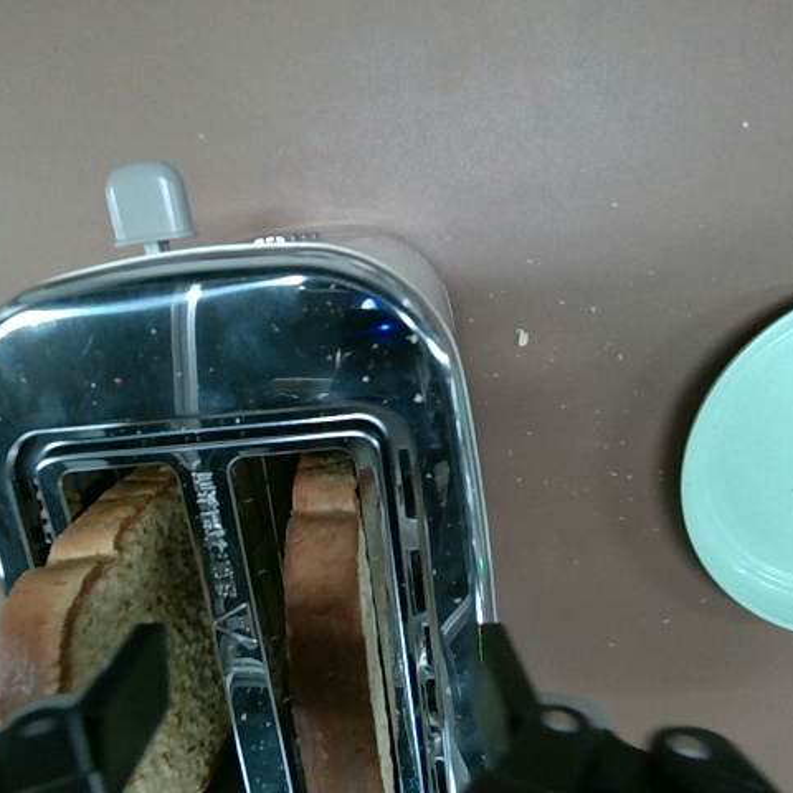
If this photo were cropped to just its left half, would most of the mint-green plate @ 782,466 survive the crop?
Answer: No
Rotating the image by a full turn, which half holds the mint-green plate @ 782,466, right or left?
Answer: Right
